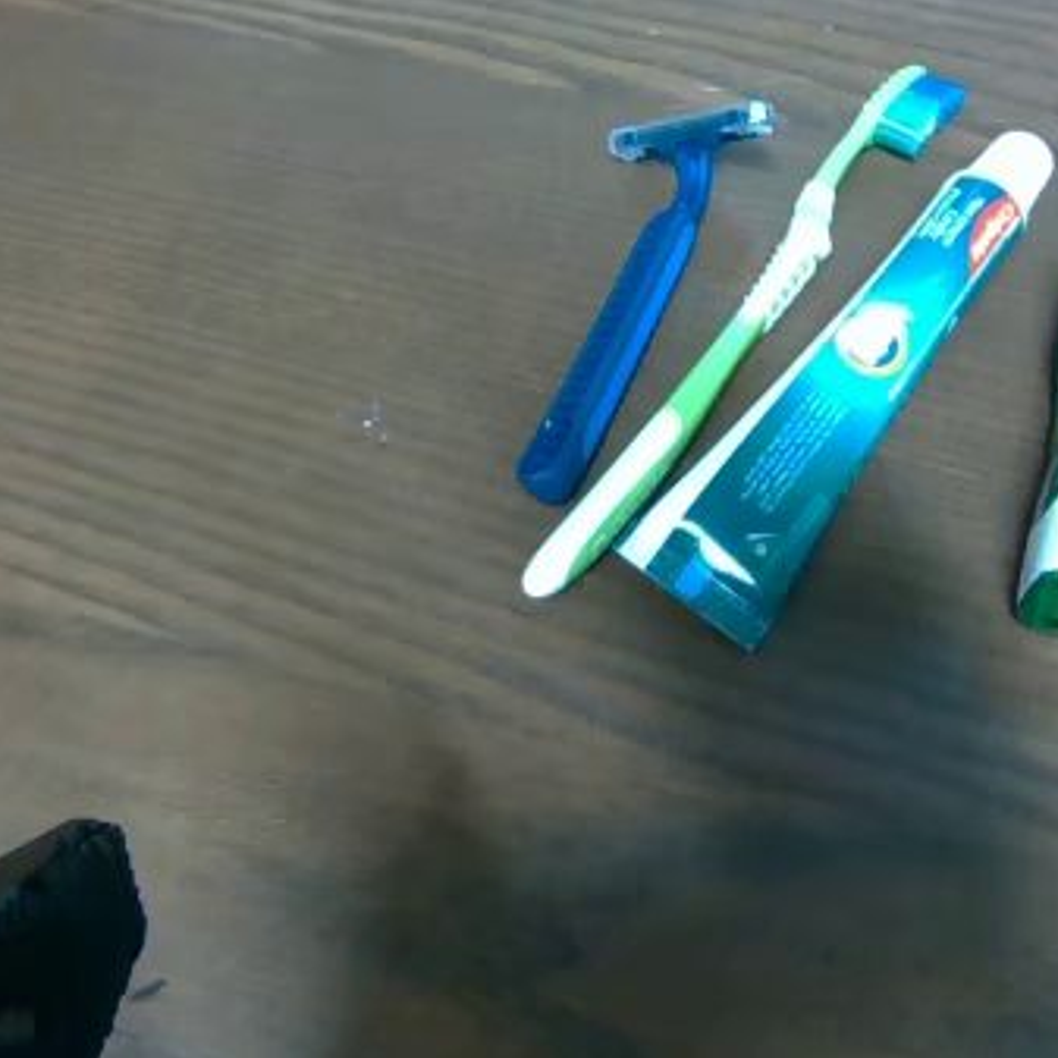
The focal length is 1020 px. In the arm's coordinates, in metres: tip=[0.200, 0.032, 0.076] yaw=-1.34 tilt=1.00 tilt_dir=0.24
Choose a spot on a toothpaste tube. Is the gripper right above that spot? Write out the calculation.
Toothpaste tube: pixel (723, 538)
Going straight down, the gripper lands at: (587, 984)
Offset right in the picture ≈ 0.025 m
Offset up in the picture ≈ 0.077 m
Picture right, in the arm's axes = (cos(yaw), sin(yaw)) = (cos(-1.34), sin(-1.34)) = (0.229, -0.973)
Picture up, in the arm's axes = (-sin(yaw), cos(yaw)) = (0.973, 0.229)
Move = offset right · picture right + offset up · picture up = 0.025 · (0.229, -0.973) + 0.077 · (0.973, 0.229) = (0.081, -0.007) m
Goal = tip + move = (0.200, 0.032) + (0.081, -0.007) = (0.281, 0.025) m
Length of the move = √(0.081² + (-0.007)²) = 0.081 m
Lined up (within 0.02 m)? 0.081 ≥ 0.02, so no
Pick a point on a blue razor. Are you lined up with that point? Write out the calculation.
Blue razor: pixel (682, 139)
Going straight down, the gripper lands at: (587, 984)
Offset right in the picture ≈ 0.022 m
Offset up in the picture ≈ 0.203 m
Picture right, in the arm's axes = (cos(yaw), sin(yaw)) = (cos(-1.34), sin(-1.34)) = (0.229, -0.973)
Picture up, in the arm's axes = (-sin(yaw), cos(yaw)) = (0.973, 0.229)
Move = offset right · picture right + offset up · picture up = 0.022 · (0.229, -0.973) + 0.203 · (0.973, 0.229) = (0.203, 0.025) m
Goal = tip + move = (0.200, 0.032) + (0.203, 0.025) = (0.403, 0.057) m
Length of the move = √(0.203² + 0.025²) = 0.205 m
Lined up (within 0.02 m)? 0.205 ≥ 0.02, so no
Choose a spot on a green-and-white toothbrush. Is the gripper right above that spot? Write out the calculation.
Green-and-white toothbrush: pixel (912, 108)
Going straight down, the gripper lands at: (587, 984)
Offset right in the picture ≈ 0.082 m
Offset up in the picture ≈ 0.209 m
Picture right, in the arm's axes = (cos(yaw), sin(yaw)) = (cos(-1.34), sin(-1.34)) = (0.229, -0.973)
Picture up, in the arm's axes = (-sin(yaw), cos(yaw)) = (0.973, 0.229)
Move = offset right · picture right + offset up · picture up = 0.082 · (0.229, -0.973) + 0.209 · (0.973, 0.229) = (0.222, -0.032) m
Goal = tip + move = (0.200, 0.032) + (0.222, -0.032) = (0.422, 0.000) m
Length of the move = √(0.222² + (-0.032)²) = 0.224 m
Lined up (within 0.02 m)? 0.224 ≥ 0.02, so no
